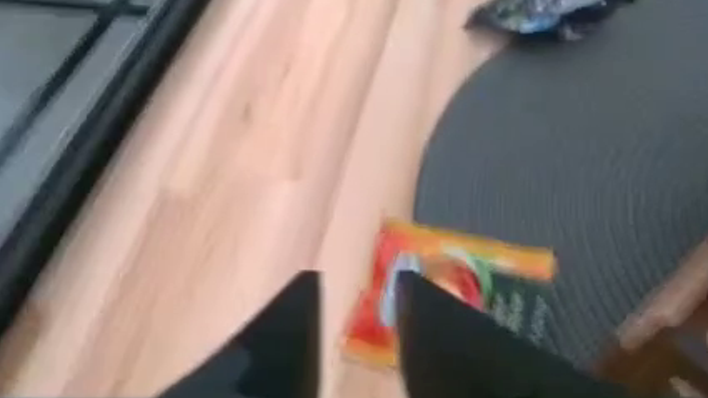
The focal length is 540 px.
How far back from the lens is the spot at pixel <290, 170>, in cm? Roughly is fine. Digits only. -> 29
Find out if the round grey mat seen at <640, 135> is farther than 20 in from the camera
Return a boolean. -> False
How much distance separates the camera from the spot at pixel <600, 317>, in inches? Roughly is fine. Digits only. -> 9
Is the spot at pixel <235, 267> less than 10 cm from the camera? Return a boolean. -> False
